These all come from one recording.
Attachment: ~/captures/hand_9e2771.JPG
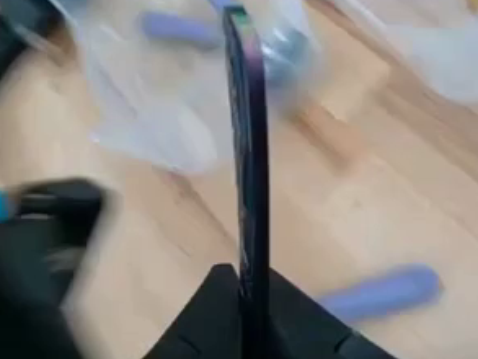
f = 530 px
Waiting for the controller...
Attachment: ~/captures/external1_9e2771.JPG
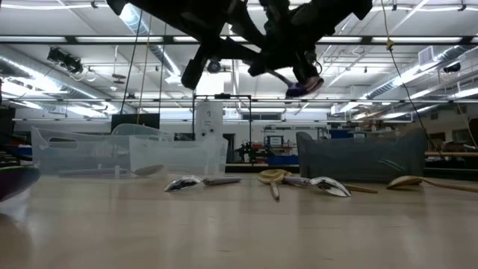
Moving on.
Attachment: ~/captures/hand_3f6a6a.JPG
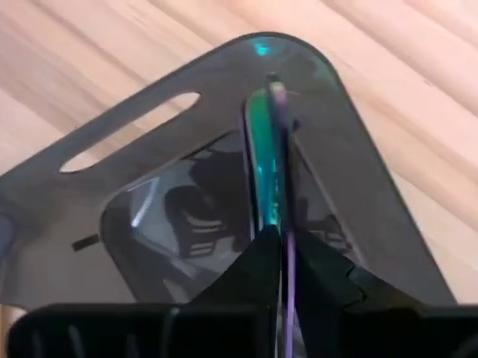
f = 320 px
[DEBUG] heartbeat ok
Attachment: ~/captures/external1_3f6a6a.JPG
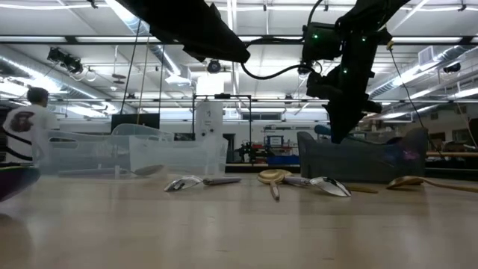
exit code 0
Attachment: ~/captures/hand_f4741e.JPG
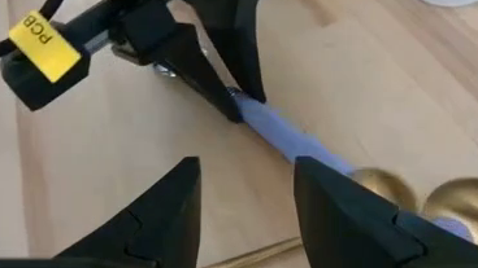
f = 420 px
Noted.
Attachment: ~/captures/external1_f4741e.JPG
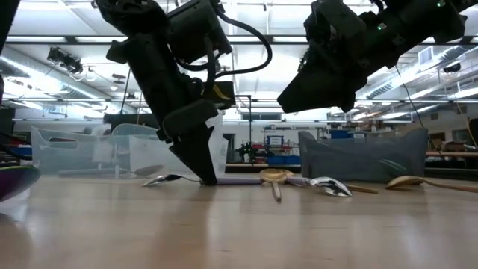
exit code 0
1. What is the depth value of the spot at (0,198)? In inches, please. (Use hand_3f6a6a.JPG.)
7.6
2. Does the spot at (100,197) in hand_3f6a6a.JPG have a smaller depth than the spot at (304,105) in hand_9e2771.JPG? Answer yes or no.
Yes.
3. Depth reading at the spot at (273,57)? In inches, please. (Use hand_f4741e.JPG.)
10.7
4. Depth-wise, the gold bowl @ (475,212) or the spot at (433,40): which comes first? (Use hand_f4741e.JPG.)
gold bowl @ (475,212)
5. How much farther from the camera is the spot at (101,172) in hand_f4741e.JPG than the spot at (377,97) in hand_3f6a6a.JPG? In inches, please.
2.3
